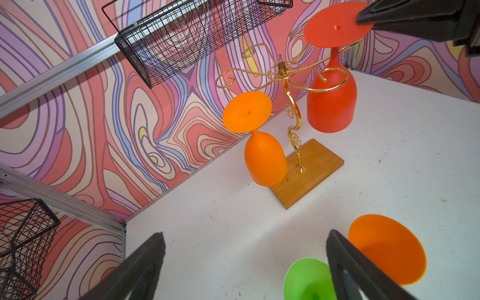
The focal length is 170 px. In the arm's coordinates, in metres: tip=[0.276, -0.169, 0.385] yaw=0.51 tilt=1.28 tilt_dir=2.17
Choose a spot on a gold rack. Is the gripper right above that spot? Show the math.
Gold rack: pixel (284, 73)
Where the gripper would land: below the image
Error right in the image ≈ 0.071 m
Error up in the image ≈ 0.272 m
Image right, in the arm's axes = (cos(yaw), sin(yaw)) = (cos(0.51), sin(0.51)) = (0.873, 0.488)
Image up, in the arm's axes = (-sin(yaw), cos(yaw)) = (-0.488, 0.873)
Move = error right · image right + error up · image up = 0.071 · (0.873, 0.488) + 0.272 · (-0.488, 0.873) = (-0.071, 0.272) m
Target = tip + move = (0.276, -0.169) + (-0.071, 0.272) = (0.205, 0.103) m
Length of the move = √((-0.071)² + 0.272²) = 0.281 m
Lined up (within 0.02 m)? 0.281 ≥ 0.02, so no
